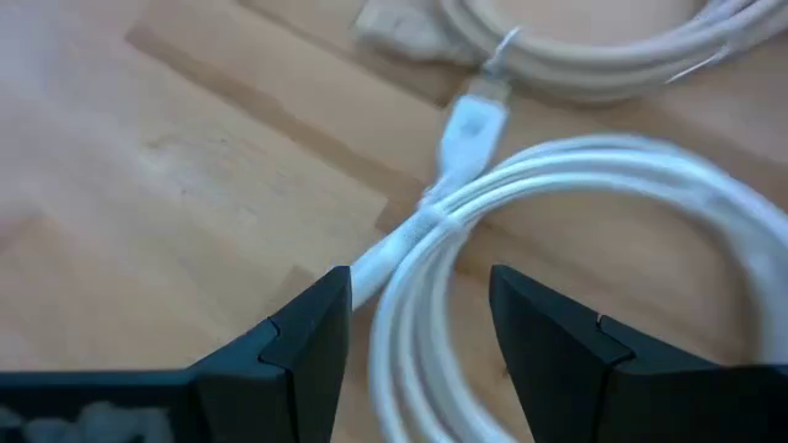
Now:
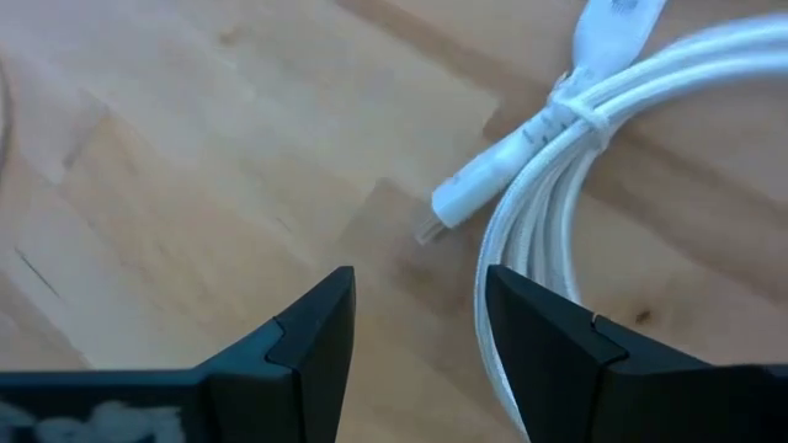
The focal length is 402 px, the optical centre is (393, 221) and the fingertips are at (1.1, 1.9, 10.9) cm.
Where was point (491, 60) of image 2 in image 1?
[378, 166]
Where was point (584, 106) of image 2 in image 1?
[443, 210]
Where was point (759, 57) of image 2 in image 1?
[575, 172]
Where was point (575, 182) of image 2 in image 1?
[445, 268]
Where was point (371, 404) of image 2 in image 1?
out of view
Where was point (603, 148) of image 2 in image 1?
[464, 240]
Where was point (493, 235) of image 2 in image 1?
[383, 314]
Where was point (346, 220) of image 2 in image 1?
[264, 304]
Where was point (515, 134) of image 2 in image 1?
[395, 232]
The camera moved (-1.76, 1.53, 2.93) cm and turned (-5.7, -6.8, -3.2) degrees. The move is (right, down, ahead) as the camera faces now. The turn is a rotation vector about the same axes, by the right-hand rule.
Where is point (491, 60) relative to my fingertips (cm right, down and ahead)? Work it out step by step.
Same point in image 1: (378, 166)
Lens distortion: small
Without the rotation = (378, 166) rotated by (5.7, 6.8, 3.2) degrees = (430, 125)
Disparity in y = 125 - 60 = 65 px
Pixels from centre = 125 - 221 = -96 px
Depth = (focal length * move down - pixels from centre * move ahead) / disparity = (402 * 1.53 - (-96) * 2.93) / 65 = (615.06 - (-281.28)) / 65 = 896.34 / 65 = 13.8 cm
Right of the camera = (x - centre x) * depth / focal length = (491 - 393) * 13.8 / 402 = 3.4 cm
Down from the camera = (y - centre y) * depth / focal length = (60 - 221) * 13.8 / 402 = -5.5 cm
From the fingertips = (right, down, depth) - fingertips = (3.4, -5.5, 13.8) - (1.1, 1.9, 10.9) = (2.3, -7.4, 2.9) cm
Would closing now pinch that exact spot? no
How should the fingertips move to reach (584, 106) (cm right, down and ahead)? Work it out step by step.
Same point in image 1: (443, 210)
Lens distortion: small
Without the rotation = (443, 210) rotated by (5.7, 6.8, 3.2) degrees = (495, 173)
Disparity in x = 495 - 584 = -89 px
Pixels from centre = 495 - 393 = 102 px
Depth = (focal length * move right - pixels from centre * move ahead) / disparity = (402 * (-1.76) - 102 * 2.93) / (-89) = (-707.52 - 298.86) / (-89) = -1006.38 / (-89) = 11.3 cm
Right of the camera = (x - centre x) * depth / focal length = (584 - 393) * 11.3 / 402 = 5.4 cm
Down from the camera = (y - centre y) * depth / focal length = (106 - 221) * 11.3 / 402 = -3.2 cm
From the fingertips = (right, down, depth) - fingertips = (5.4, -3.2, 11.3) - (1.1, 1.9, 10.9) = (4.3, -5.1, 0.4) cm
Would closing now pinch that exact spot? no
